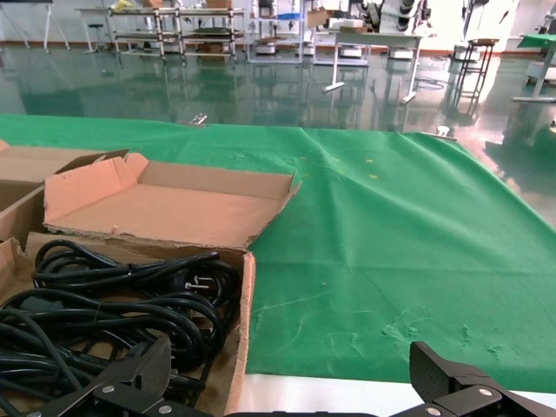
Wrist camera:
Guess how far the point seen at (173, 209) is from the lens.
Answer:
418 mm.
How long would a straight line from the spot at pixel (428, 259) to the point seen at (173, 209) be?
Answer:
301 mm.
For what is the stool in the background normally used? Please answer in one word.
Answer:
Sitting
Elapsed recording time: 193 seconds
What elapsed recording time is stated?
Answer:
193 seconds
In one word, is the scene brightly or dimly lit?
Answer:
Brightly
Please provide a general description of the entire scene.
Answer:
An open cardboard box filled with coiled black cables rests on a table covered with a green cloth, and dark gripper fingers are visible along the lower edge. Behind the table is a spacious room with a shiny green floor, in which desks, shelving and a stool can be seen.
